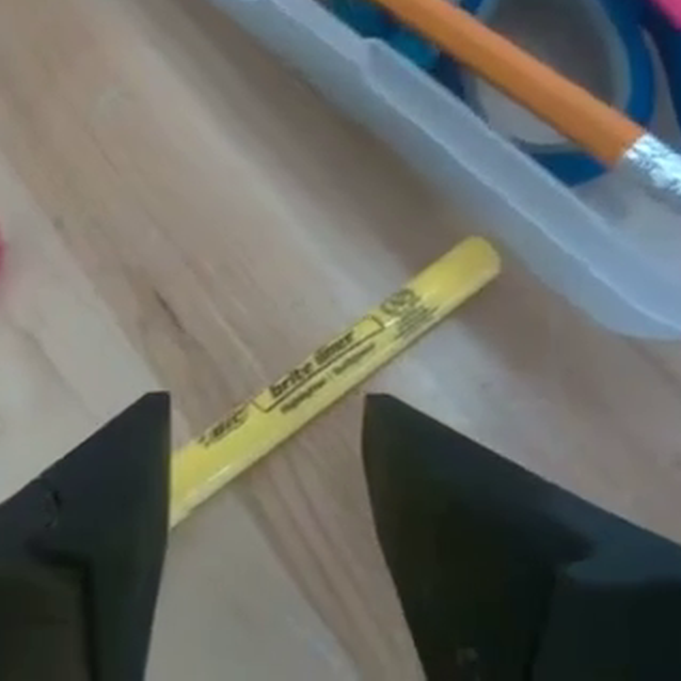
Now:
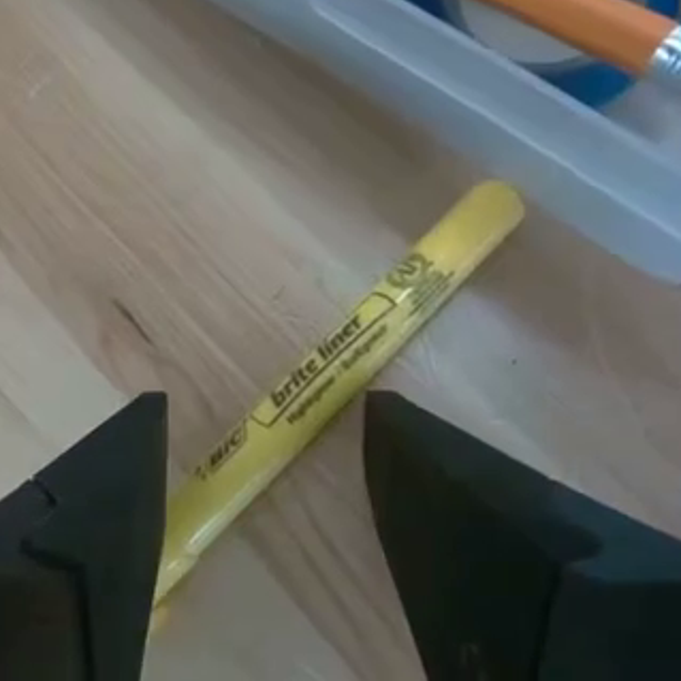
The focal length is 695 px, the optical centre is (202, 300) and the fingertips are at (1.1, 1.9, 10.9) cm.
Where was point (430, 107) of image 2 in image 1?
[441, 168]
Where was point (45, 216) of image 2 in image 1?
[104, 213]
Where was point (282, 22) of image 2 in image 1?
[334, 83]
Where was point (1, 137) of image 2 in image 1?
[71, 139]
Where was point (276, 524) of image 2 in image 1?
[268, 487]
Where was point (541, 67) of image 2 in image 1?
[535, 147]
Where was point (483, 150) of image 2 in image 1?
[478, 207]
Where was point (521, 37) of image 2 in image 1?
[522, 119]
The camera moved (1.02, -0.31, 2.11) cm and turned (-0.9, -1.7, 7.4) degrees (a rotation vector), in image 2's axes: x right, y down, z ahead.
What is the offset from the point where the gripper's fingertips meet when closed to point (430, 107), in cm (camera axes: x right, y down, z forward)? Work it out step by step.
Match in image 1: (441, 168)
Lens distortion: small
With the camera's turn undone = (441, 168) rotated by (0.9, 1.7, -7.4) degrees = (445, 124)
Parallax in y = 124 - 107 = 17 px
Pixels from centre = 124 - 300 = -176 px
Depth = (focal length × move down - pixels from centre × move ahead) / parallax = (695 × (-0.31) - (-176) × 2.11) / 17 = (-215.45 - (-371.36)) / 17 = 155.91 / 17 = 9.2 cm
Right of the camera = (x - centre x) × depth / focal length = (430 - 202) × 9.2 / 695 = 3.0 cm
Down from the camera = (y - centre y) × depth / focal length = (107 - 300) × 9.2 / 695 = -2.6 cm
From the fingertips = (right, down, depth) - fingertips = (3.0, -2.6, 9.2) - (1.1, 1.9, 10.9) = (1.9, -4.5, -1.7) cm
Would the fingertips close on that exact spot? no
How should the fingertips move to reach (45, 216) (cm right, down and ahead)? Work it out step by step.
Match in image 1: (104, 213)
Lens distortion: small
With the camera's turn undone = (104, 213) rotated by (0.9, 1.7, -7.4) degrees = (114, 214)
Parallax in x = 114 - 45 = 69 px
Pixels from centre = 114 - 202 = -88 px
Depth = (focal length × move right - pixels from centre × move ahead) / parallax = (695 × 1.02 - (-88) × 2.11) / 69 = (708.9 - (-185.68)) / 69 = 894.58 / 69 = 13.0 cm
Right of the camera = (x - centre x) × depth / focal length = (45 - 202) × 13.0 / 695 = -2.9 cm
Down from the camera = (y - centre y) × depth / focal length = (216 - 300) × 13.0 / 695 = -1.6 cm
From the fingertips = (right, down, depth) - fingertips = (-2.9, -1.6, 13.0) - (1.1, 1.9, 10.9) = (-4.0, -3.5, 2.1) cm
Would the fingertips close on that exact spot? no
